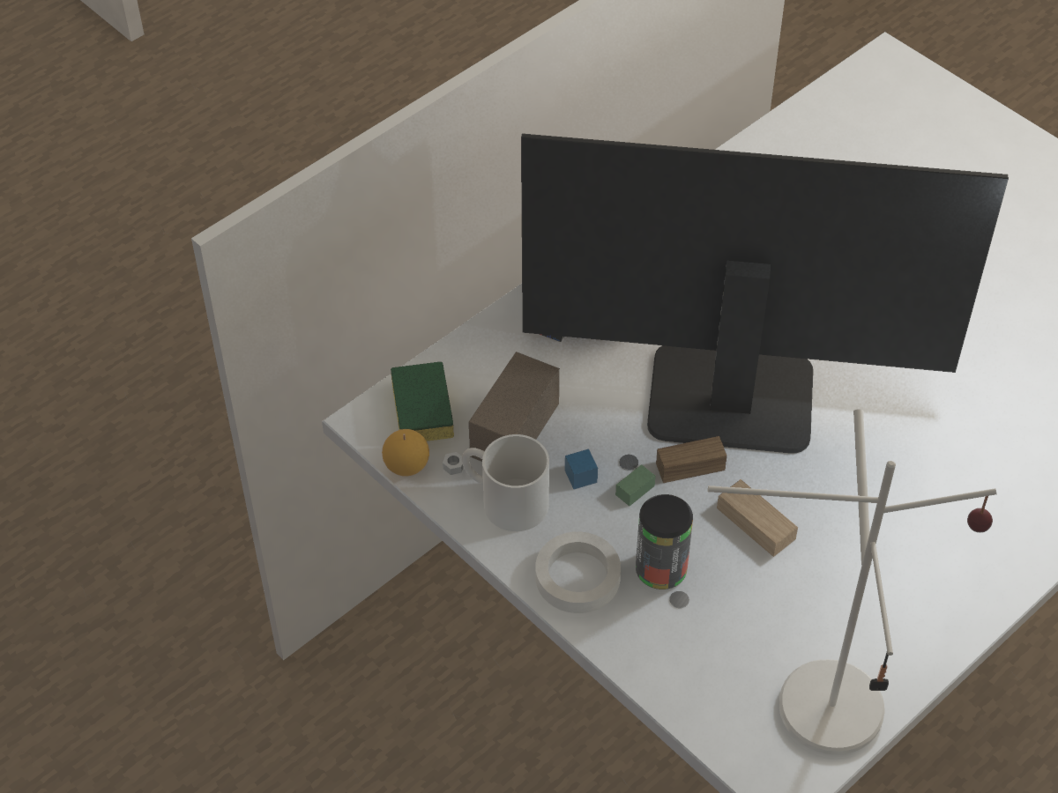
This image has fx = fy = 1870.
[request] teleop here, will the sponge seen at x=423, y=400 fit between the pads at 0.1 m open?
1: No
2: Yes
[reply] 2: Yes
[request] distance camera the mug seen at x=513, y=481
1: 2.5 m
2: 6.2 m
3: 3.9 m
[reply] 1: 2.5 m
